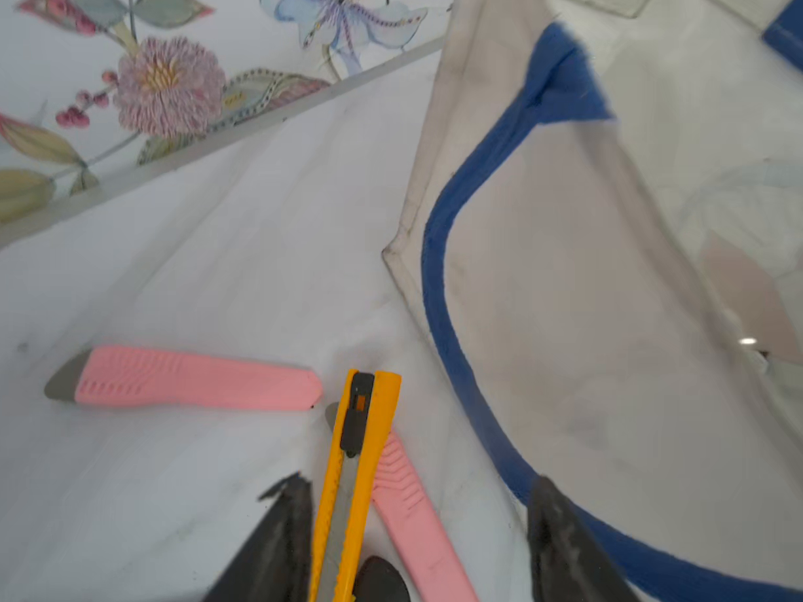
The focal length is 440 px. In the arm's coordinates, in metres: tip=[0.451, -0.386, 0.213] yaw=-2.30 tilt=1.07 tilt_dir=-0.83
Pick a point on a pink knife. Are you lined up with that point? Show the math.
Pink knife: at (107, 374)
Going straight down, the gripper lands at: (366, 549)
Offset right in the image ~ -0.162 m
Offset up in the image ~ 0.082 m
Image right, in the arm's axes = (cos(yaw), sin(yaw)) = (cos(-2.30), sin(-2.30)) = (-0.666, -0.746)
Image up, in the arm's axes = (-sin(yaw), cos(yaw)) = (0.746, -0.666)
Move = offset right * image right + offset up * image up = -0.162 * (-0.666, -0.746) + 0.082 * (0.746, -0.666) = (0.169, 0.066) m
Goal = tip + move = (0.451, -0.386) + (0.169, 0.066) = (0.620, -0.320) m
Length of the move = sqrt(0.169**2 + 0.066**2) = 0.181 m
Lined up (within 0.02 m)? 0.181 >= 0.02, so no
